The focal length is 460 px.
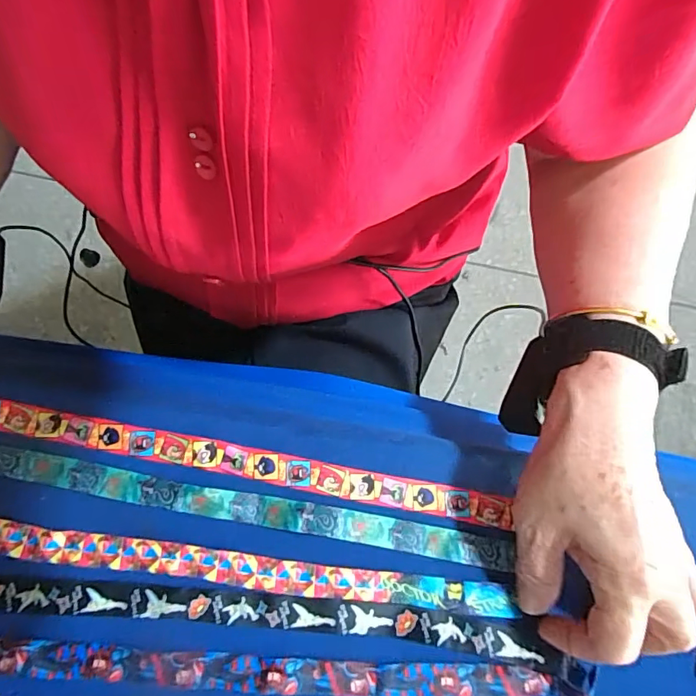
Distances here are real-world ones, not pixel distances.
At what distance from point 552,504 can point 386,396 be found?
0.166 metres

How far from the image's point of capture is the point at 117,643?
26.3 centimetres

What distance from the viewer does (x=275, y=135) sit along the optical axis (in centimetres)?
20.2

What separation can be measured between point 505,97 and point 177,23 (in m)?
0.143

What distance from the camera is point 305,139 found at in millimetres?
202

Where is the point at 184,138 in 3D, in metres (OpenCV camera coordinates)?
(-0.080, -0.101, 0.218)

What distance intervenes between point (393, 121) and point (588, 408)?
0.177m

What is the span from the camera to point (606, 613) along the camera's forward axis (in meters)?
0.251

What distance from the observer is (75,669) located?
10.12 inches

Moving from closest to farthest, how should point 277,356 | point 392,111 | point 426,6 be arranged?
point 426,6, point 392,111, point 277,356

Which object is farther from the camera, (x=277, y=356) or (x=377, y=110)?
(x=277, y=356)

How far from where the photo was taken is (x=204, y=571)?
0.926 ft

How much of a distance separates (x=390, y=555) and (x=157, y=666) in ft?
0.523

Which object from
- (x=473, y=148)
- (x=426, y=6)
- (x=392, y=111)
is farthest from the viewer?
(x=473, y=148)

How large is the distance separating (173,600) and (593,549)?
0.789ft

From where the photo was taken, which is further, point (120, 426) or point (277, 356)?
point (277, 356)

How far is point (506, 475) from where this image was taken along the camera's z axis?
331 millimetres

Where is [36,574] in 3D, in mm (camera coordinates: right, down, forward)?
(-199, 145, 267)

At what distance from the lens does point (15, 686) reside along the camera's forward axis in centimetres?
24.7

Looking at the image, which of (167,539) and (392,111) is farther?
(167,539)

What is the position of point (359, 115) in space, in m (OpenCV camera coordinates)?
(0.003, -0.095, 0.193)

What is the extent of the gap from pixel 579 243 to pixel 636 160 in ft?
0.185

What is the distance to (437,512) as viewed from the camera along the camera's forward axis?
1.039ft
